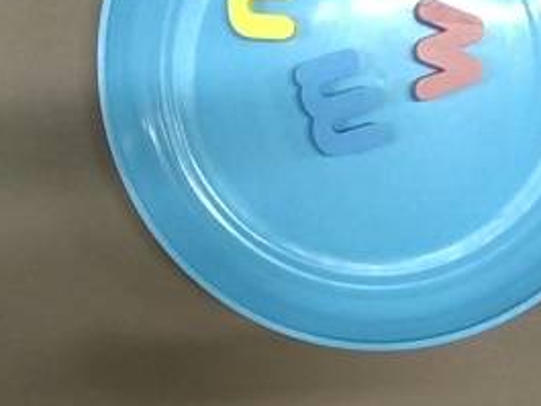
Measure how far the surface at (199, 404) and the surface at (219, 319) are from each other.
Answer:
About 3.9 cm.
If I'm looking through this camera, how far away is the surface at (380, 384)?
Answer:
Estimated at 31.9 cm.
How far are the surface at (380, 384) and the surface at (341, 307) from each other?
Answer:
Around 4.6 cm, point to point.
